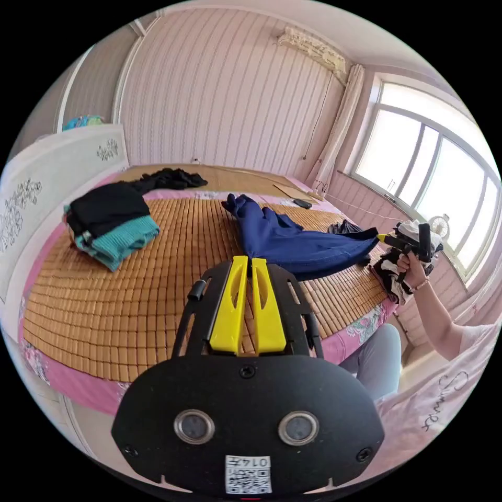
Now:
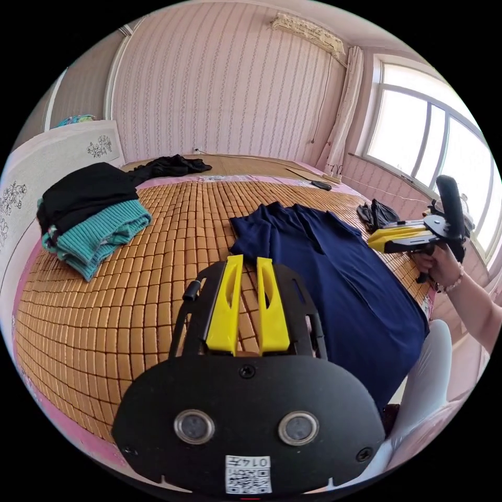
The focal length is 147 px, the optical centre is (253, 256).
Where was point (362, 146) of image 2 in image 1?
[351, 165]
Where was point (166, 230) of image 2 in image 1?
[170, 240]
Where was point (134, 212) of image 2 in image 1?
[148, 226]
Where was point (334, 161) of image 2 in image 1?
[322, 178]
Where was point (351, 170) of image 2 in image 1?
[337, 188]
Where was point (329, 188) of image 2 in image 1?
[308, 206]
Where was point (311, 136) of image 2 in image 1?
[304, 152]
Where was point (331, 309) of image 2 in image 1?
hidden
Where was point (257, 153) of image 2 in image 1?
[251, 167]
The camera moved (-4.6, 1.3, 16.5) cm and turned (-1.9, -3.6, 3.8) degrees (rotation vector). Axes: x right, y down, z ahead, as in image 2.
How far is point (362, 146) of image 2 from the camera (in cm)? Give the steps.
Same point in image 1: (351, 165)
Lens distortion: too large to triangulate
Estimated depth ≈ 135.4 cm
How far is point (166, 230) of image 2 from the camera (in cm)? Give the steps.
Same point in image 1: (170, 240)
Lens distortion: too large to triangulate
Estimated depth ≈ 34.2 cm
